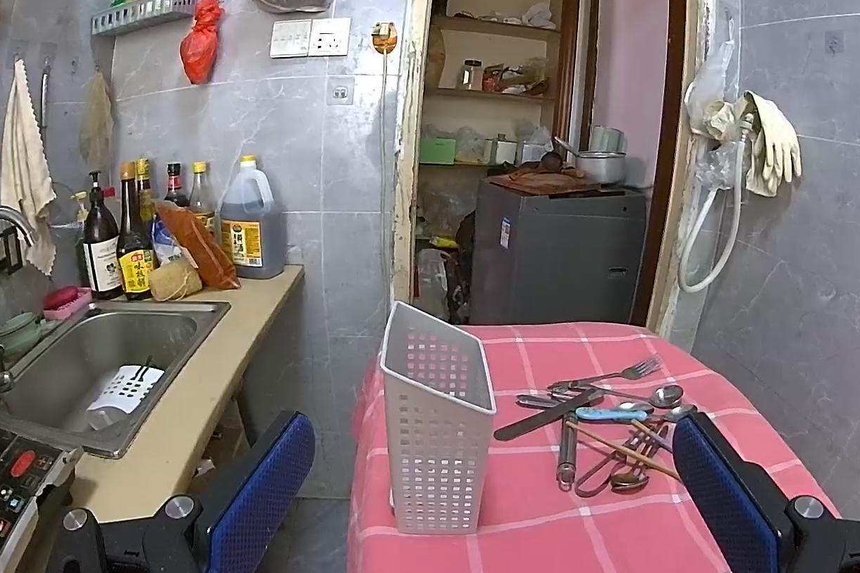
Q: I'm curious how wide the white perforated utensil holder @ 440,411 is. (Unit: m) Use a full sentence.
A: To grasp the white perforated utensil holder @ 440,411, the gripper must open about 0.071 meters.
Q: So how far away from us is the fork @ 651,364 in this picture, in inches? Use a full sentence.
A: The z-distance from the camera to the fork @ 651,364 is 23.8 inches.
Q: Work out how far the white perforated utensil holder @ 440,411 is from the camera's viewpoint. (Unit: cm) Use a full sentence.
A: The white perforated utensil holder @ 440,411 lies at roughly 26.8 centimeters from the camera.
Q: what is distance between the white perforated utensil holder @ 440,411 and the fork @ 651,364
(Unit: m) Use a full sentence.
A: Taking depth into account, the white perforated utensil holder @ 440,411 and the fork @ 651,364 are 0.430 meters apart.
